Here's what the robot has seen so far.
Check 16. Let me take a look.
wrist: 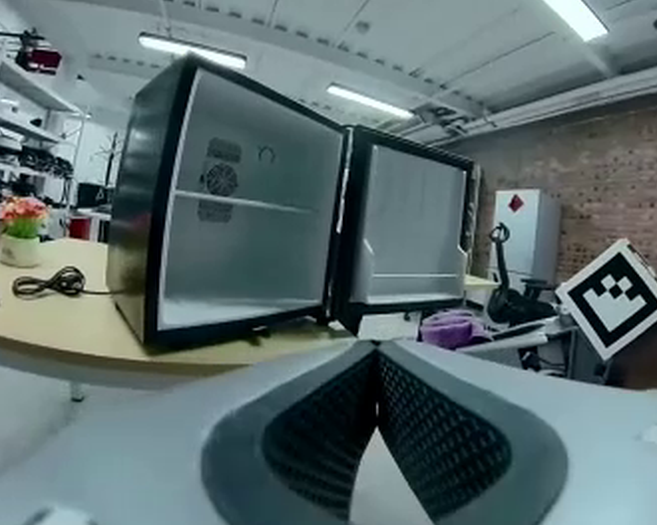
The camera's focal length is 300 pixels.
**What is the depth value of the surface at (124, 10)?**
2.02 meters

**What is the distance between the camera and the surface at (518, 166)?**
3.16 meters

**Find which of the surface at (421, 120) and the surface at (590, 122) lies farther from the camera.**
the surface at (421, 120)

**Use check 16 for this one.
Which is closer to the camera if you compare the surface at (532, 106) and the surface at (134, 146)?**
the surface at (134, 146)

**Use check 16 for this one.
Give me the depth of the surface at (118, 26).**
2.35 meters

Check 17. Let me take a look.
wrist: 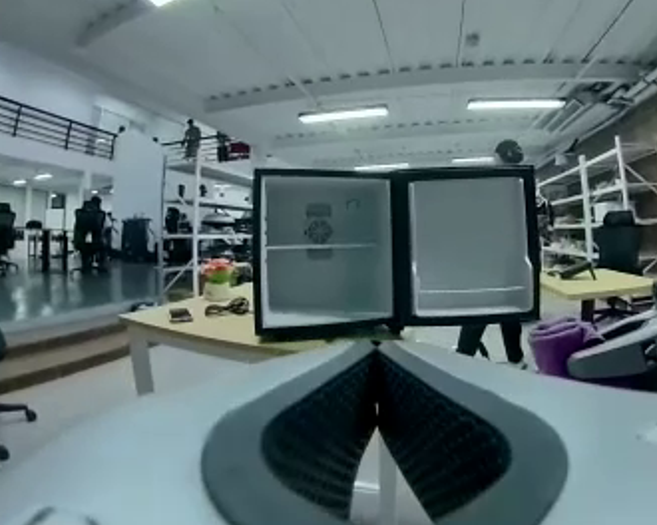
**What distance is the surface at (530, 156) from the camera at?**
4.00 meters

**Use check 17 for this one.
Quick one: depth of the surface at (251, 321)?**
1.06 meters

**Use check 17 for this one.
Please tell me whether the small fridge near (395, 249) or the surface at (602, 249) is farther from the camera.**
the surface at (602, 249)

